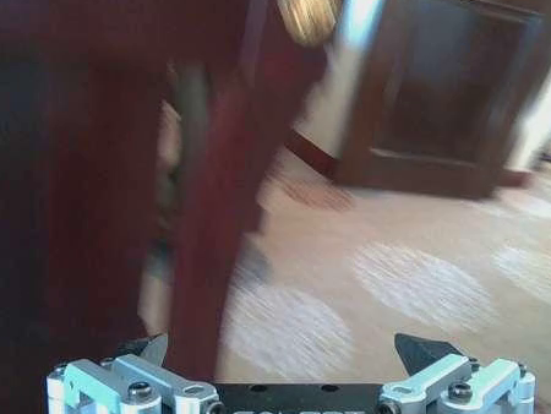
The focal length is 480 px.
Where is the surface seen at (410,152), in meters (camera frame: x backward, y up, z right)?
(-1.989, 0.221, 0.551)

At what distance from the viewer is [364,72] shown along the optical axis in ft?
5.865

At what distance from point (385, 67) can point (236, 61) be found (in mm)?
1559

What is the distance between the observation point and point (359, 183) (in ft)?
6.549

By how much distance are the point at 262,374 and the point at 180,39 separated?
0.776 metres

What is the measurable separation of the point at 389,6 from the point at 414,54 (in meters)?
0.200

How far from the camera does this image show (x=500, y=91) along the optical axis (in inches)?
76.72

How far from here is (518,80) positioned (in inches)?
76.66

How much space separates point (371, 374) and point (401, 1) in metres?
1.261

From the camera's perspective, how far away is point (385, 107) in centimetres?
186.2

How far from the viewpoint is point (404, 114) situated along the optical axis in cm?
189.5

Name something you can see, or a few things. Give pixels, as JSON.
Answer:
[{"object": "table leg", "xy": [212, 191]}]

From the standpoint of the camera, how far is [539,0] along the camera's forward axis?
1798 mm

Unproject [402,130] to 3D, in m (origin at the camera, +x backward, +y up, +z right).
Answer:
(-1.930, 0.301, 0.500)

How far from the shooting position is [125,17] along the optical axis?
303 mm
